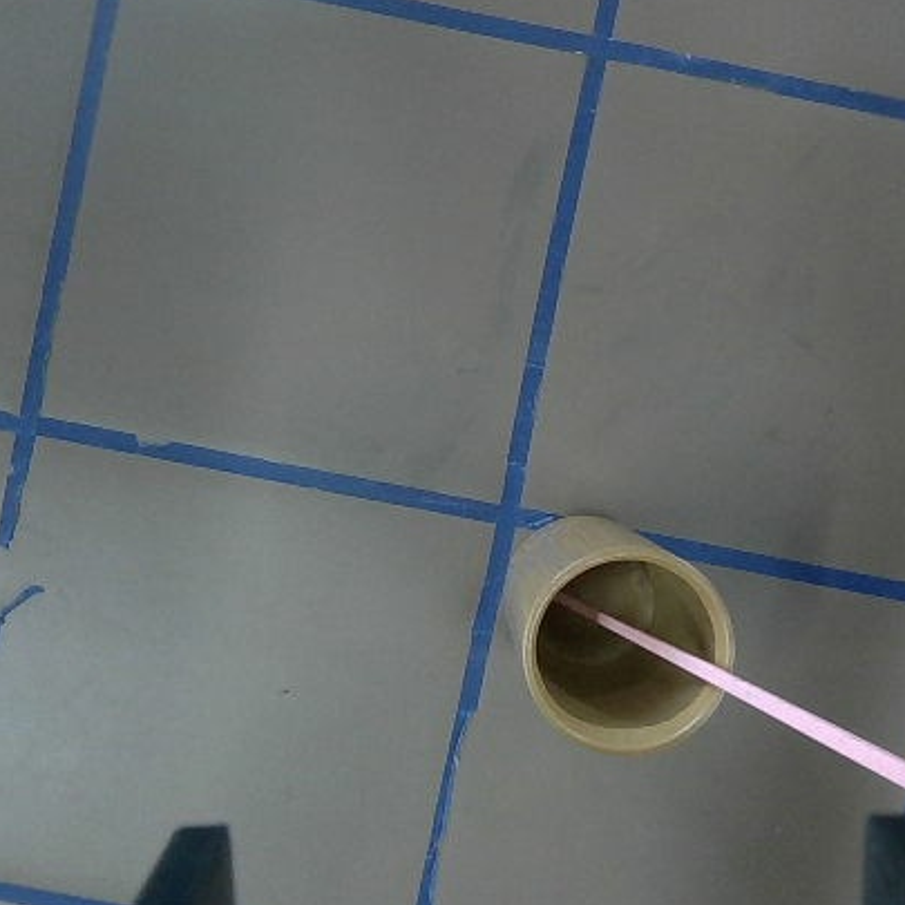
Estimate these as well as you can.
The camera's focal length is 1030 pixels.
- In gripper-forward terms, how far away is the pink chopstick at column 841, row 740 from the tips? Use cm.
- about 18.7 cm
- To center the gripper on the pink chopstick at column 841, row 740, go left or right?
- right
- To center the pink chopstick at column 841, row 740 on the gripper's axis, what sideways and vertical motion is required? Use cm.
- right 11.5 cm / down 5.2 cm
